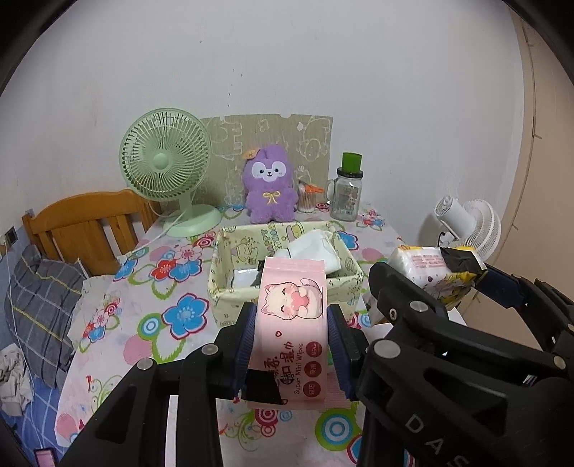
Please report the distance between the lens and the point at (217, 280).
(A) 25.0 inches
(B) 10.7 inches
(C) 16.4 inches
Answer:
B
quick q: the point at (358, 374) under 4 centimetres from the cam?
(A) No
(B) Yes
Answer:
A
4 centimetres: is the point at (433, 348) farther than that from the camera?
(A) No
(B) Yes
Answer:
B
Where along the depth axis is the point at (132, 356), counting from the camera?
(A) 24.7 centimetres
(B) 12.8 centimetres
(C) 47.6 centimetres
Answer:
A
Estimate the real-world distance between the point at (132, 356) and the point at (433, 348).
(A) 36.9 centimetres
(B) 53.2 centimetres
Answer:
A
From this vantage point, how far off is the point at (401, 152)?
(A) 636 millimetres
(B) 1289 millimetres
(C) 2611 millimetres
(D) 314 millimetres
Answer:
A
